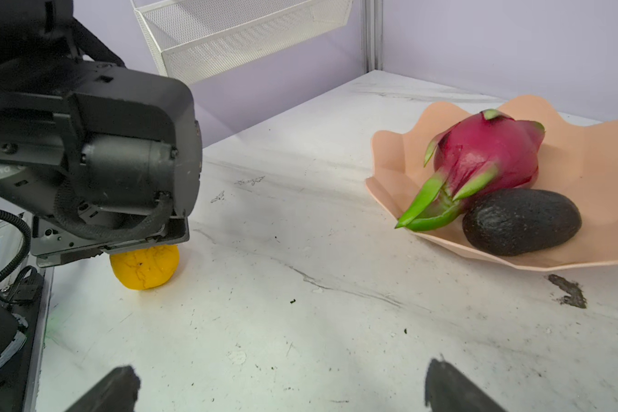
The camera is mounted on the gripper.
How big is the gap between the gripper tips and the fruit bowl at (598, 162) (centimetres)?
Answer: 38.4
